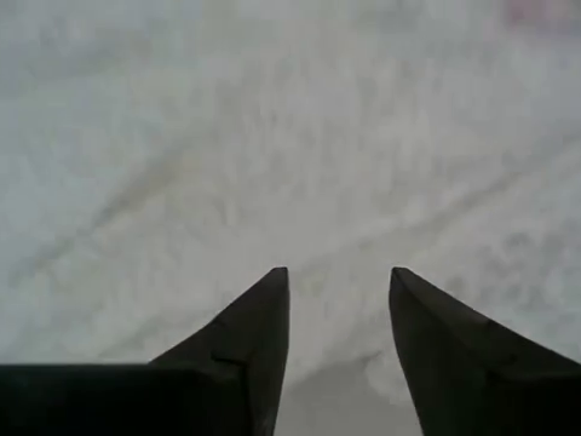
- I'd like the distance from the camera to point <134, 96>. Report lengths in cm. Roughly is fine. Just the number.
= 28
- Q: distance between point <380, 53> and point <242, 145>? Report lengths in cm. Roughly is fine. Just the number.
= 11
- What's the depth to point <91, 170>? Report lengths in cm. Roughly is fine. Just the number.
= 29
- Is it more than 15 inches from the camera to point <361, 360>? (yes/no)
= No
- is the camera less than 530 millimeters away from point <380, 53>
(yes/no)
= Yes
